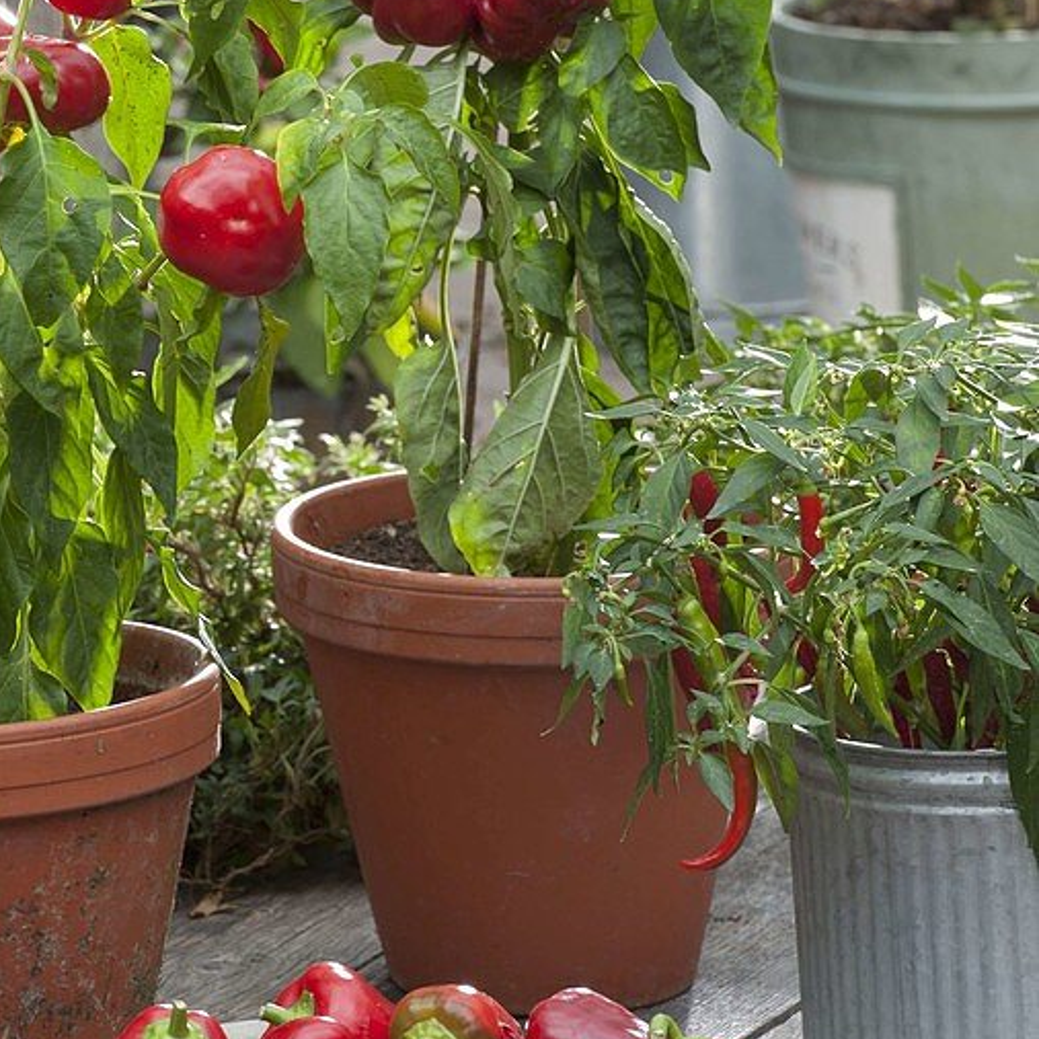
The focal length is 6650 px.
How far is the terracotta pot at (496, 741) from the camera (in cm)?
296.0
